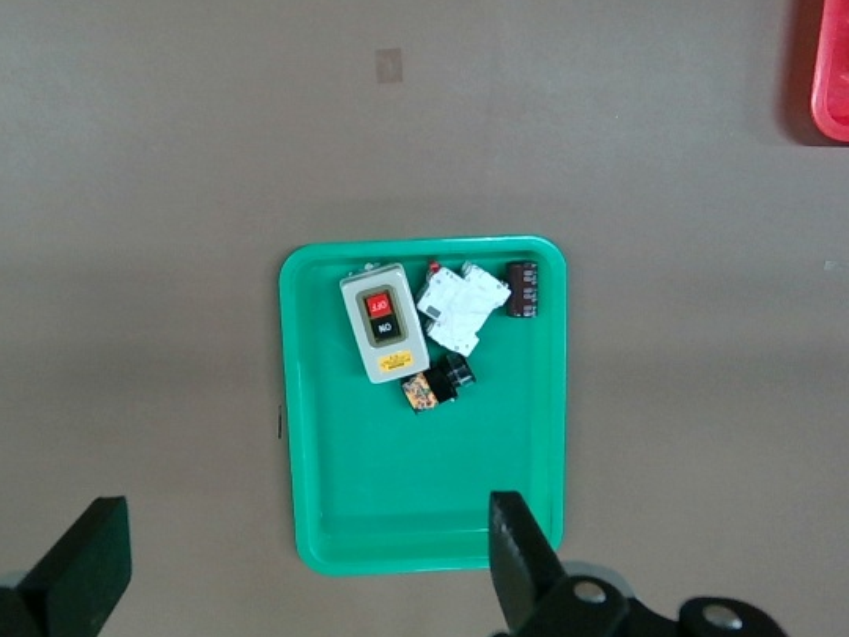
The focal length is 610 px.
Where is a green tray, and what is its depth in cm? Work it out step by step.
Pixel: (393, 482)
Endpoints: (420, 239), (435, 570)
Size in pixels = √((435 − 420)² + (570 − 239)²) = 331 px
Actual size ≈ 33.2 cm
Depth = focal length × actual size ÷ size in pixels = 610 × 33.2 ÷ 331 = 61.2 cm
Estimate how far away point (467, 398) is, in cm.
60.1
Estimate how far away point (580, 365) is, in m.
0.599
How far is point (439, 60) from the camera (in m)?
0.546
